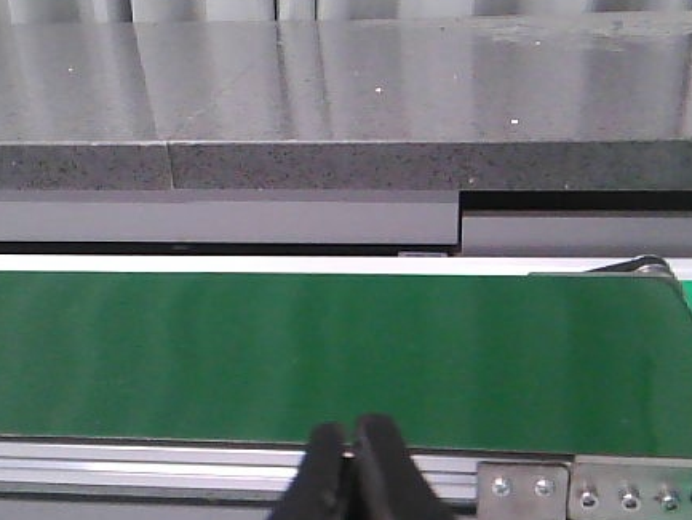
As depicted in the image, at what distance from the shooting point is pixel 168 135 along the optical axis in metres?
0.619

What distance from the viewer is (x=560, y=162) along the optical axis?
56.8 cm

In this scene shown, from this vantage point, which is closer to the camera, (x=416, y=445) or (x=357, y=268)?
(x=416, y=445)

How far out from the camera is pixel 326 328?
38.0 centimetres

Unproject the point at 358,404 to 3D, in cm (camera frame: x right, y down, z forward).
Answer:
(0.5, 6.0, 32.4)

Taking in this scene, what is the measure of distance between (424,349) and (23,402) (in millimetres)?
177

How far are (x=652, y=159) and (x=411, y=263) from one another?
0.625ft

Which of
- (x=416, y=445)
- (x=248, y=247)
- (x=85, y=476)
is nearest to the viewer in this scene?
(x=416, y=445)

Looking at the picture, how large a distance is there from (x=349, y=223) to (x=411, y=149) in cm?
8.4

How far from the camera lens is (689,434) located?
29.4cm

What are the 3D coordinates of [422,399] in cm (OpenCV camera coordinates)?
(3.2, 5.8, 32.4)

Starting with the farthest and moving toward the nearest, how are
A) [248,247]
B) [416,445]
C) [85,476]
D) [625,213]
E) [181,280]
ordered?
[248,247] > [625,213] > [181,280] > [85,476] > [416,445]

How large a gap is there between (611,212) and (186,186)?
32.8 cm

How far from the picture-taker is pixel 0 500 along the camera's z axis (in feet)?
1.277

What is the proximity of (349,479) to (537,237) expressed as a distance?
1.776 ft

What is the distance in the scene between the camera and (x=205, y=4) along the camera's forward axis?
1.201 metres

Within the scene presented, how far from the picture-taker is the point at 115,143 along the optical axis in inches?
23.95

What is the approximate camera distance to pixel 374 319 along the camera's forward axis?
1.270 feet

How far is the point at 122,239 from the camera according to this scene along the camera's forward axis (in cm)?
65.3

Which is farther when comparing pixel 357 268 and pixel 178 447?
pixel 357 268

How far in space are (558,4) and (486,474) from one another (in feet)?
3.239

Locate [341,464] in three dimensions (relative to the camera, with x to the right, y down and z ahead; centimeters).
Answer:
(-0.1, 2.5, 9.7)

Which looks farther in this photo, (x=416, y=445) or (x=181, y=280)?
(x=181, y=280)
